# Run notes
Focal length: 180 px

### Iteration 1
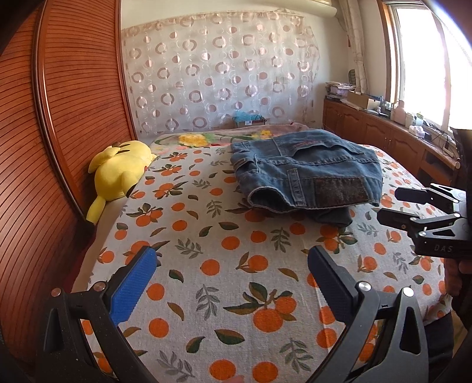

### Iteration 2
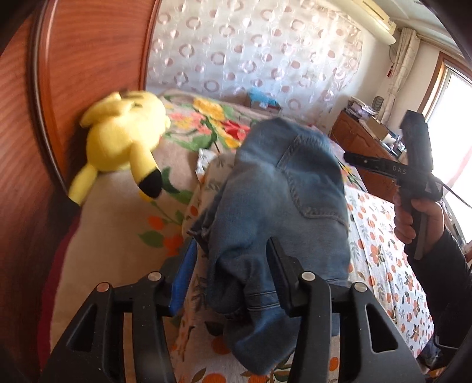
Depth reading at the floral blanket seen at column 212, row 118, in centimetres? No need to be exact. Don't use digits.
ninety centimetres
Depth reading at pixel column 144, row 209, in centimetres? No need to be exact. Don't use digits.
forty-two centimetres
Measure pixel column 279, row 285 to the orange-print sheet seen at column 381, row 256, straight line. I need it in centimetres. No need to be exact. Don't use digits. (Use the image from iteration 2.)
thirty-two centimetres
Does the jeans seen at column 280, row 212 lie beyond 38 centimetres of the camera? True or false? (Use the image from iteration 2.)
false
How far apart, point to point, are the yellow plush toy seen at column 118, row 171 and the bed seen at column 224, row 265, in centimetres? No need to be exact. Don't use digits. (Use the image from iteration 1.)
fifty-eight centimetres
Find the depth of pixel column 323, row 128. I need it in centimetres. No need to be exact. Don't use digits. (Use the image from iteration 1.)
two hundred one centimetres
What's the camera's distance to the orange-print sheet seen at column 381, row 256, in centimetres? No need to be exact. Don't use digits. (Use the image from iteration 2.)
twenty-five centimetres
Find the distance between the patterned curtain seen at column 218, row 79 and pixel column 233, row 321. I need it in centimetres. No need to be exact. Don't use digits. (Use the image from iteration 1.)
two hundred five centimetres
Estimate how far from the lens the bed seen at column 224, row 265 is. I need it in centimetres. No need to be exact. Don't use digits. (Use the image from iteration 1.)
eighteen centimetres
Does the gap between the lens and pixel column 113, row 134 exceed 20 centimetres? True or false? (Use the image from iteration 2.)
true
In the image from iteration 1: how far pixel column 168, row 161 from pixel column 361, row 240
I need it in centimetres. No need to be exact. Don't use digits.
thirty-nine centimetres
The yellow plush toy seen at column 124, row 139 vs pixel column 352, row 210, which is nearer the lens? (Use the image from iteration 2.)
pixel column 352, row 210
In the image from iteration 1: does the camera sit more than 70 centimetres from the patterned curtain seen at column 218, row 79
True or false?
true
